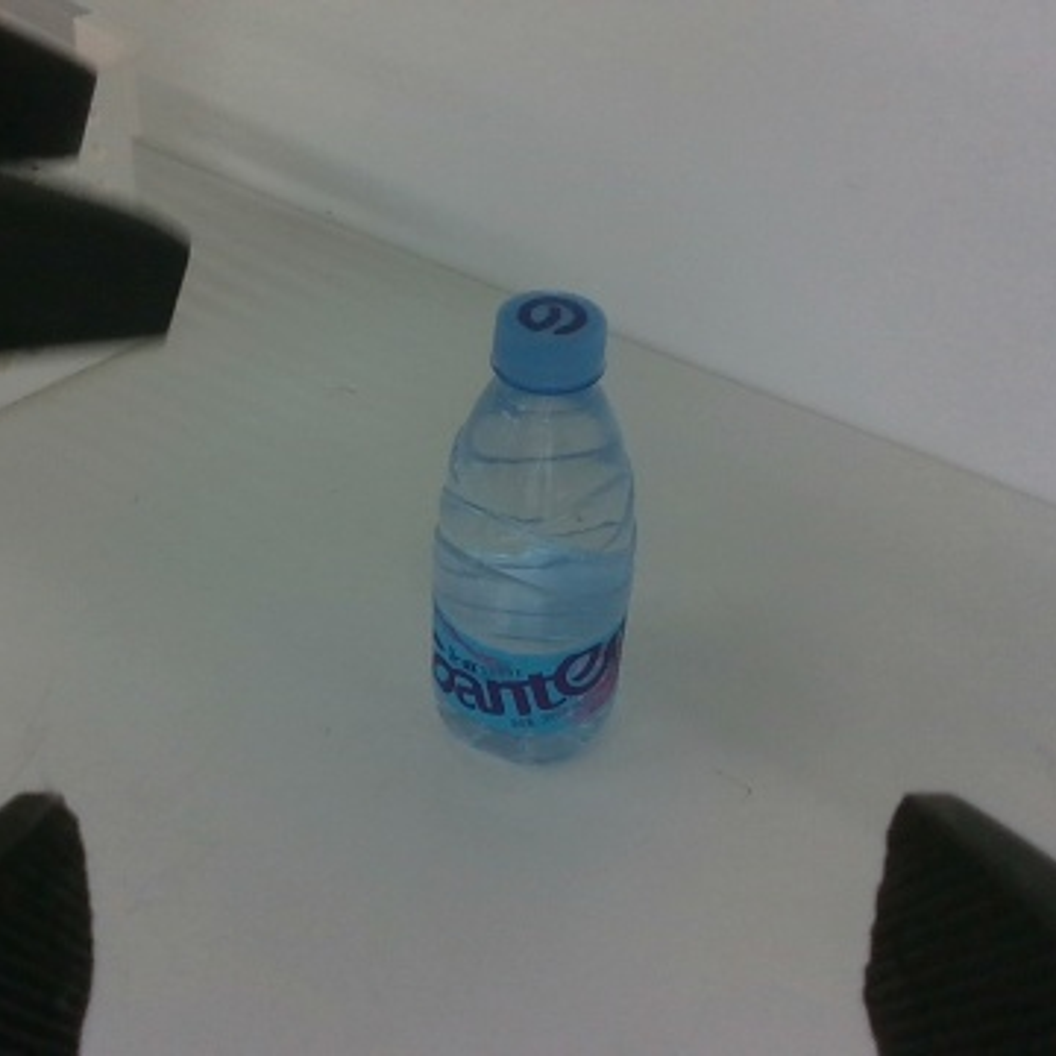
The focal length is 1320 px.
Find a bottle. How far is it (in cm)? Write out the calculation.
Pixel: (538, 529)
Endpoints: (438, 525), (635, 530)
Size in the image = sqrt((635 - 438)**2 + (530 - 525)**2) = 197 px
Actual size ~ 5.7 cm
Distance = focal length * actual size / size in the image = 1320 * 5.7 / 197 = 38.2 cm
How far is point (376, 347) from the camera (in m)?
0.660
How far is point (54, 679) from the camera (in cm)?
49.7
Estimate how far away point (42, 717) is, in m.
0.483
